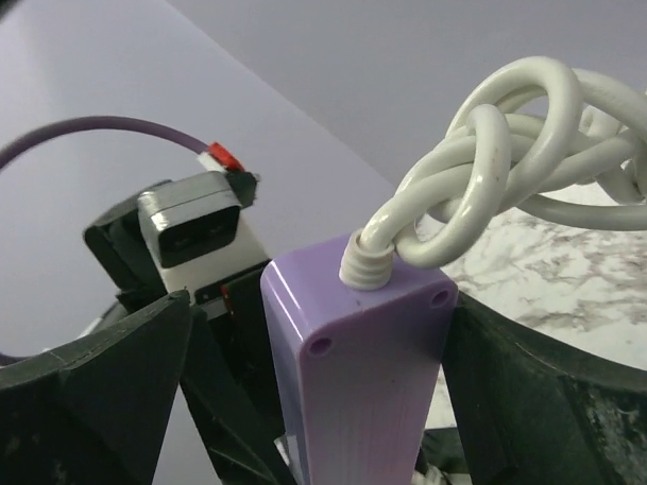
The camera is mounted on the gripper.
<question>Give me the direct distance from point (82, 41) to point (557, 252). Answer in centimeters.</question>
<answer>94.6cm.</answer>
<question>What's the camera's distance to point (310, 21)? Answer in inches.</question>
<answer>27.4in.</answer>
